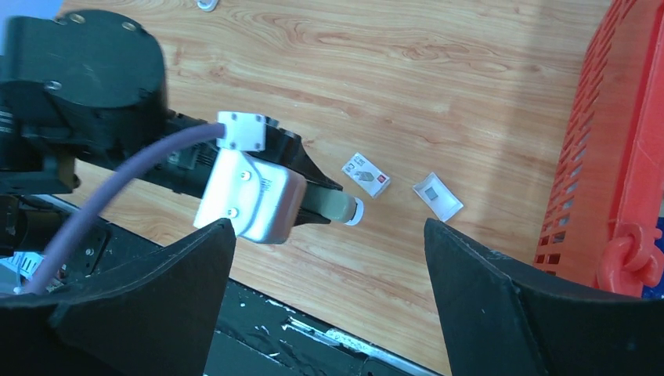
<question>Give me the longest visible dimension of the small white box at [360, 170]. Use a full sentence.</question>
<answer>The longest visible dimension of the small white box at [360, 170] is 5.5 centimeters.</answer>
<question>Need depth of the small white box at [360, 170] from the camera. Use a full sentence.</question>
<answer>The small white box at [360, 170] appears at a camera distance of 40.9 centimeters.</answer>
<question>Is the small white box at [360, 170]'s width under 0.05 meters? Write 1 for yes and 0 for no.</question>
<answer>1</answer>
